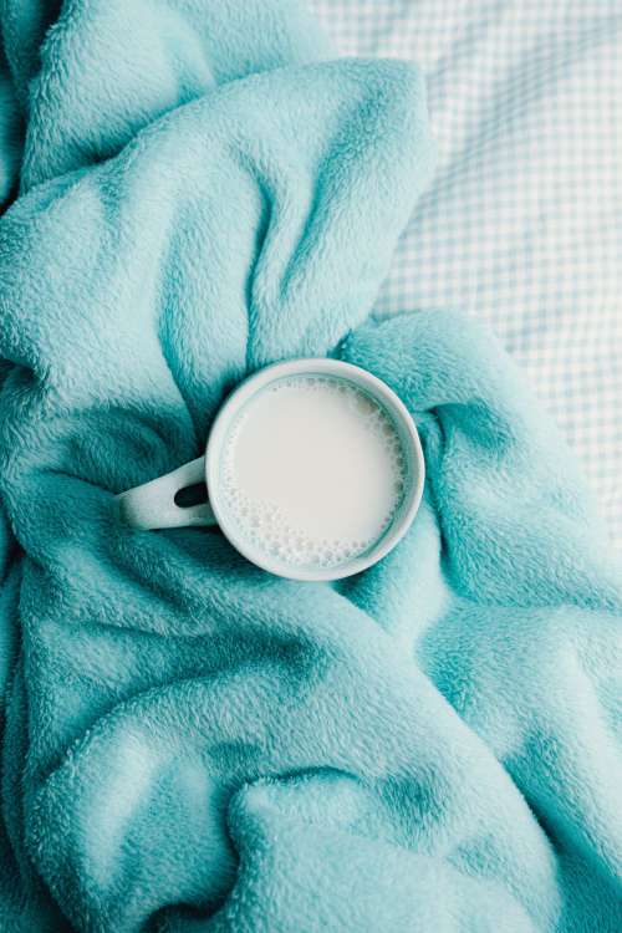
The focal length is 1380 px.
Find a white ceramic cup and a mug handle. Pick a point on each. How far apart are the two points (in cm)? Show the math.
White ceramic cup: at (208, 470), depth ≈ 53.7 cm
Mug handle: at (163, 500), depth ≈ 53.9 cm
Difference across the image ≈ 2.1 cm
Depth difference = 53.9 - 53.7 = 0.2 cm
Total distance = √(difference across the image² + depth difference²) = √(2.1² + 0.2²) = 2.1 cm
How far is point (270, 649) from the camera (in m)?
0.594
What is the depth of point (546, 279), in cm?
64.9
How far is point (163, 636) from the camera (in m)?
0.603
